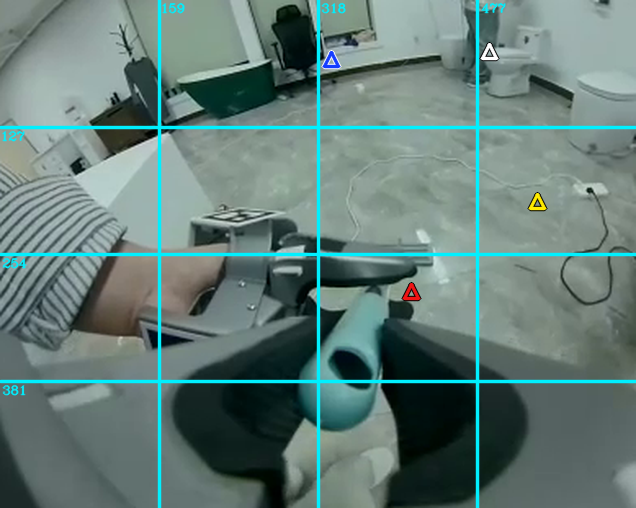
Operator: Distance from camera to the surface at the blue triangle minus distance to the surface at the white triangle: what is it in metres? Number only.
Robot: 1.44
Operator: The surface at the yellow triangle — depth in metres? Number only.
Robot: 0.96
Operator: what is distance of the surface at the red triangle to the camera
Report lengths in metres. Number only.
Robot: 0.94
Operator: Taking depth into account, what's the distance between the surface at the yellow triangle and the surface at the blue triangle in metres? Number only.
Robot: 3.38
